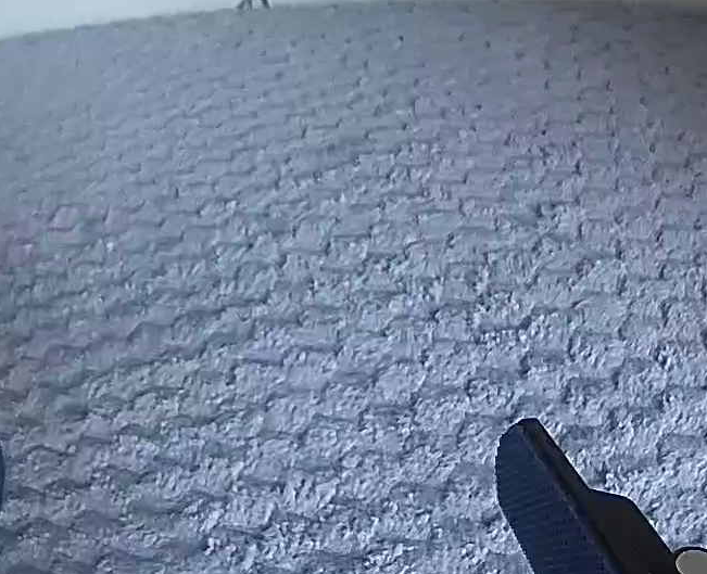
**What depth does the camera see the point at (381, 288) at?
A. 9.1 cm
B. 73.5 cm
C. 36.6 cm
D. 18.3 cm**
C

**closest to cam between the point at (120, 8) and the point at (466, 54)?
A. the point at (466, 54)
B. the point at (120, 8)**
A

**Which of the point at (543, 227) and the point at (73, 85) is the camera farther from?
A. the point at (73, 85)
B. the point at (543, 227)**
A

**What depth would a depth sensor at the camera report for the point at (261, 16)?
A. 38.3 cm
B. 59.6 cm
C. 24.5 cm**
B

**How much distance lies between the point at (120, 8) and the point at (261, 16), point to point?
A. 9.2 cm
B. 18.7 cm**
B

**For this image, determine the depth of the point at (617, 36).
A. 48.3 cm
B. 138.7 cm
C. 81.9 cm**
A

